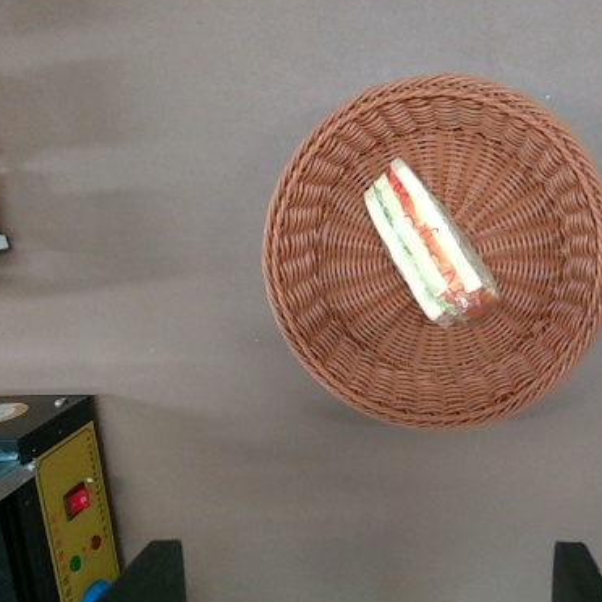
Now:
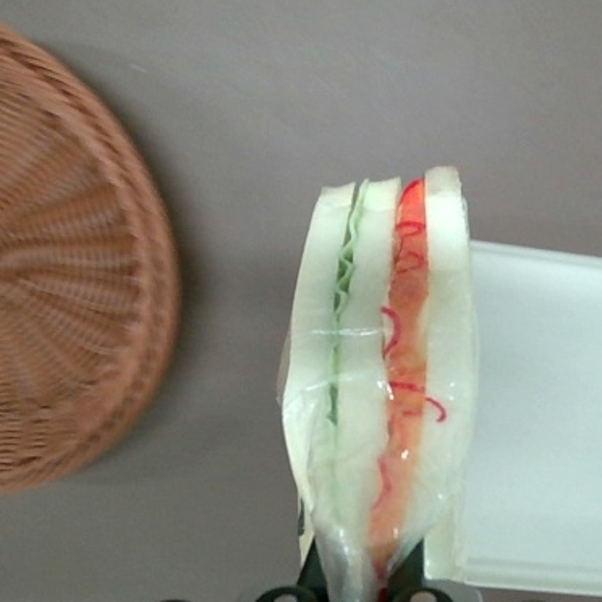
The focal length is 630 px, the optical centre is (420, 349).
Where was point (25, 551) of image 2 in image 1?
[479, 478]
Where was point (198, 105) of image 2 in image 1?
[594, 113]
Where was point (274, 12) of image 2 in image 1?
out of view
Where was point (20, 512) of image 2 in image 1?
[475, 448]
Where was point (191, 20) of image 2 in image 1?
[586, 53]
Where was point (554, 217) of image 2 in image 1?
out of view
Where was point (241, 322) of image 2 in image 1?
out of view
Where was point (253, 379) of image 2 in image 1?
out of view
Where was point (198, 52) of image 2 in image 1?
[591, 75]
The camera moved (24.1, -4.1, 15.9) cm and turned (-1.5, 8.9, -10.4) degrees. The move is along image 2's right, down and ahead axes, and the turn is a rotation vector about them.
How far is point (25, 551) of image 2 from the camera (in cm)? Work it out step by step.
In image 1: (479, 478)
Lens distortion: small
Without the rotation = (479, 478) rotated by (1.5, -8.9, 10.4) degrees = (359, 461)
Parallax in x = 359 - 25 = 334 px
Pixels from centre = 359 - 420 = -61 px
Depth = (focal length * move right - pixels from centre * move ahead) / parallax = (630 * 24.1 - (-61) * 15.9) / 334 = (15183 - (-969.9)) / 334 = 16152.9 / 334 = 48.4 cm
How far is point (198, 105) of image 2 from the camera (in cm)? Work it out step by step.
In image 1: (594, 113)
Lens distortion: small
Without the rotation = (594, 113) rotated by (1.5, -8.9, 10.4) degrees = (534, 129)
Parallax in x = 534 - 198 = 336 px
Pixels from centre = 534 - 420 = 114 px
Depth = (focal length * move right - pixels from centre * move ahead) / parallax = (630 * 24.1 - 114 * 15.9) / 336 = (15183 - 1812.6) / 336 = 13370.4 / 336 = 39.8 cm
